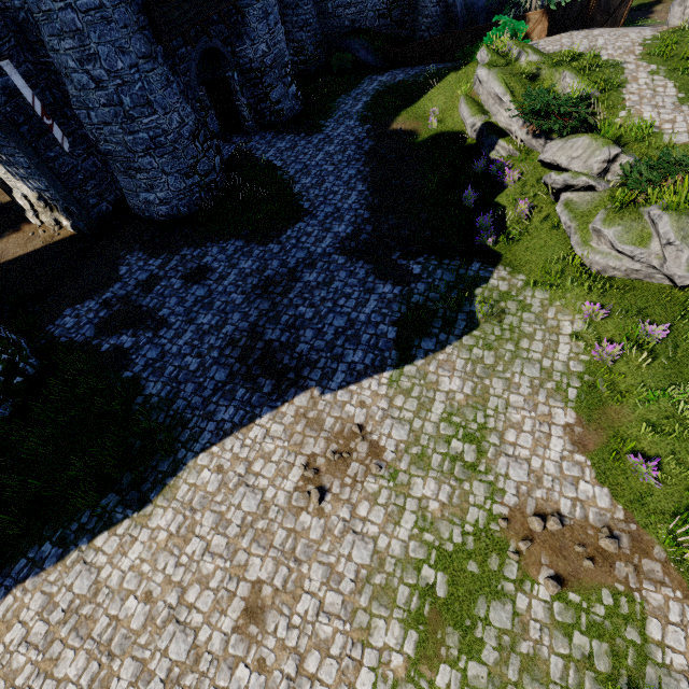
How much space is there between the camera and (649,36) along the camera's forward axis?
15.4 metres

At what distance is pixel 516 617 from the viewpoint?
647 cm

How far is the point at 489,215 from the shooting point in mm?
12523

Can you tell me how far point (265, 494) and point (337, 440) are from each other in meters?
2.09

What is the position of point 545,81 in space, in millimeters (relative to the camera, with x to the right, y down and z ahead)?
(8109, -10631, 13914)

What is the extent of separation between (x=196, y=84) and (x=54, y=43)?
198 inches

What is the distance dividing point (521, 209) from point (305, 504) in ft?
39.1

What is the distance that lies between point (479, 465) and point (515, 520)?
1.25 meters

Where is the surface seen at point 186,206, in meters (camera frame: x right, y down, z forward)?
(-6.94, -6.08, 15.15)

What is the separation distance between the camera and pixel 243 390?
9.84 metres

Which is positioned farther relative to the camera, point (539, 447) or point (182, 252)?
point (182, 252)

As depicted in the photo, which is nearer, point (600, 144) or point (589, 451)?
point (589, 451)

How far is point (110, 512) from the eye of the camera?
8.41 m

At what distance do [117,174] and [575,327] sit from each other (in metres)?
18.3

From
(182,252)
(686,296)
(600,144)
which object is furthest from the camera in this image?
(182,252)

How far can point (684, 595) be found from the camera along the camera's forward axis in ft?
21.0

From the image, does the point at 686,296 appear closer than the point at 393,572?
No

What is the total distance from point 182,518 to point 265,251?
947 centimetres

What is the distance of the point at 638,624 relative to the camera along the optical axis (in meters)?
6.24

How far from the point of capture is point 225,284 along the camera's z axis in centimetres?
1268

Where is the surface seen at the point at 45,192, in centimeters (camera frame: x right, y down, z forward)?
(-1277, -651, 1473)

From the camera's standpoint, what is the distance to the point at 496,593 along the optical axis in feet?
22.0

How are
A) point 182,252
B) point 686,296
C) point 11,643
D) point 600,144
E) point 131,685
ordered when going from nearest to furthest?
1. point 131,685
2. point 11,643
3. point 686,296
4. point 600,144
5. point 182,252
